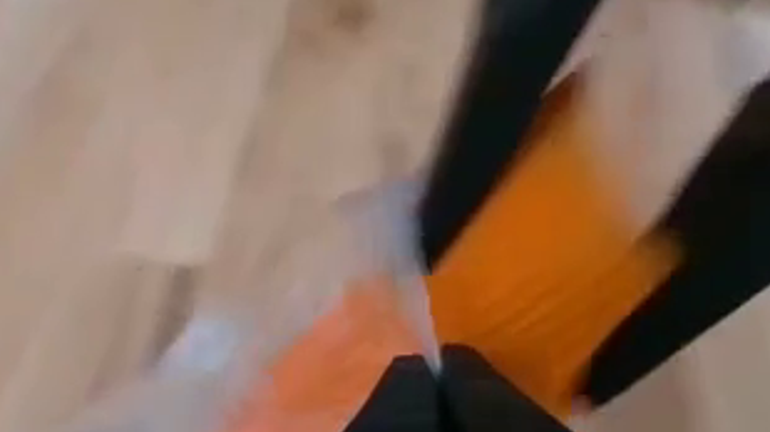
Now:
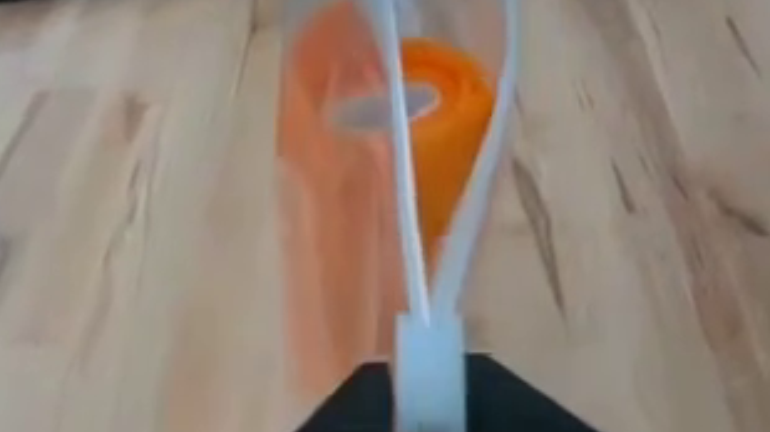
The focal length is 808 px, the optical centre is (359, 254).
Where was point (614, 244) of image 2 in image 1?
hidden
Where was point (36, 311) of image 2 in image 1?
out of view
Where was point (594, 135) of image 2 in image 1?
hidden
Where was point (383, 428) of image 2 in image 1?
on the gripper
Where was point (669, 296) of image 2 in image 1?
hidden
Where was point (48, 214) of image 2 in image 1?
out of view
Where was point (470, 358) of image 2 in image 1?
on the gripper
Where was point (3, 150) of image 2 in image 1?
out of view
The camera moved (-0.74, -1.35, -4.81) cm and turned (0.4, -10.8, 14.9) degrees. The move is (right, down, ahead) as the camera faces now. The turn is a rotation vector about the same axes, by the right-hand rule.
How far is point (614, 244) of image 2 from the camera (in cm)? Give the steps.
Match in image 1: hidden, so can't triangulate
Estimated depth ≈ 33.8 cm
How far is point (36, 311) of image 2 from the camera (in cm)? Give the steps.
Match in image 1: out of view, so can't triangulate
Estimated depth ≈ 36.8 cm
